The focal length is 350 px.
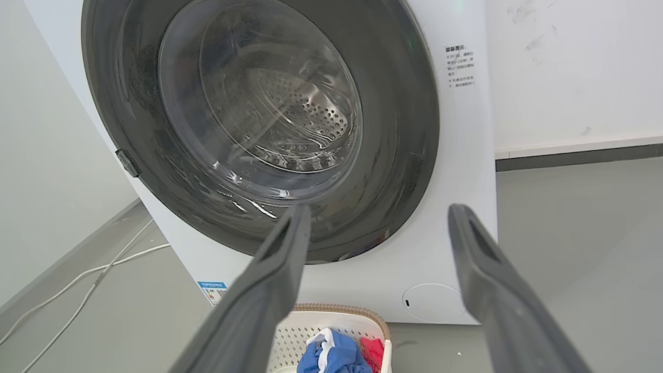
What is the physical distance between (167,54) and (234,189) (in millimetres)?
218

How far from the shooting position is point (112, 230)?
1.38 metres

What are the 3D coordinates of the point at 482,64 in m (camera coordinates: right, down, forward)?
(0.166, -0.135, 0.376)

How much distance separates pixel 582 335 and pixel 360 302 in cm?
40.3

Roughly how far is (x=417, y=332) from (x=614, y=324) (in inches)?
14.03

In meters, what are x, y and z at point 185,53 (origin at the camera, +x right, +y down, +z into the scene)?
(-0.206, -0.189, 0.526)

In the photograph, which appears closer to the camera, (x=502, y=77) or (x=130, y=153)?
(x=130, y=153)

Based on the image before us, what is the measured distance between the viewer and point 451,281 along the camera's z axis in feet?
1.87

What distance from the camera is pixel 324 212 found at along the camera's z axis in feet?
1.75

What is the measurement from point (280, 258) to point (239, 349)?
0.03m

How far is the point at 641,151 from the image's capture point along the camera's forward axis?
89.5cm

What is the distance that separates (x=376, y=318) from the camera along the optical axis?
545 millimetres

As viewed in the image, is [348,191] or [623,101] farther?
[623,101]

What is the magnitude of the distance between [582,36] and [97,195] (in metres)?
1.60

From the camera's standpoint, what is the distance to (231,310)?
0.08 metres

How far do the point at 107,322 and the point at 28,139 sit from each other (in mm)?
619

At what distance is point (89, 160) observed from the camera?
131.4 cm

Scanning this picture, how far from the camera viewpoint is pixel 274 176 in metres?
0.61

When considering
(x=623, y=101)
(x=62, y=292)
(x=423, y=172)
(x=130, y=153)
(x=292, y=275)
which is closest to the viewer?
(x=292, y=275)

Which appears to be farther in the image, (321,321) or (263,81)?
(321,321)

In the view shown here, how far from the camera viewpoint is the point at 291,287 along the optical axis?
90 millimetres

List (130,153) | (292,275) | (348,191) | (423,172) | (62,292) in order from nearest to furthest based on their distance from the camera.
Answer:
(292,275) < (423,172) < (348,191) < (130,153) < (62,292)

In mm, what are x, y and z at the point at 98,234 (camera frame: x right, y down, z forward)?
(-829, 173, 1336)
